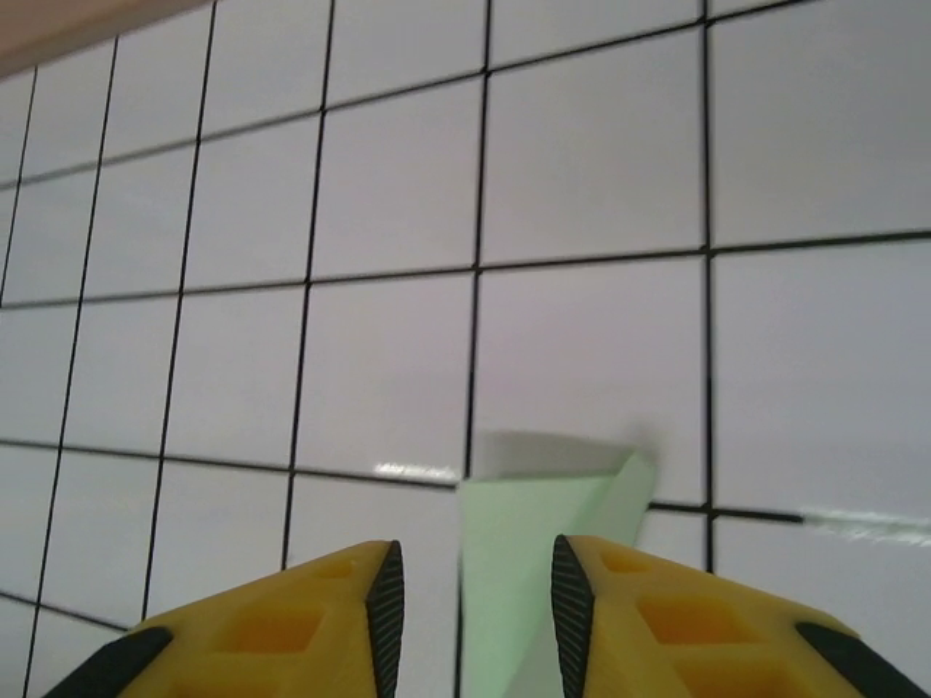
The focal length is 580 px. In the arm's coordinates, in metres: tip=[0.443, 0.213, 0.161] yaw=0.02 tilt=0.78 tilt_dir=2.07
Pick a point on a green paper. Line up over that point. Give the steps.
Green paper: at (512, 516)
Where the gripper would land: (632, 513)
Gap right in the picture: about -0.051 m
Gap up in the picture: about -0.002 m
Picture right, in the arm's axes = (cos(yaw), sin(yaw)) = (cos(0.02), sin(0.02)) = (1.000, 0.020)
Picture up, in the arm's axes = (-sin(yaw), cos(yaw)) = (-0.020, 1.000)
Move = gap right * picture right + gap up * picture up = -0.051 * (1.000, 0.020) + (-0.002) * (-0.020, 1.000) = (-0.051, -0.003) m
Goal = tip + move = (0.443, 0.213) + (-0.051, -0.003) = (0.392, 0.210) m
Length of the move = sqrt((-0.051)^2 + (-0.003)^2) = 0.051 m
Lined up already (within 0.02 m)? 0.051 >= 0.02, so no
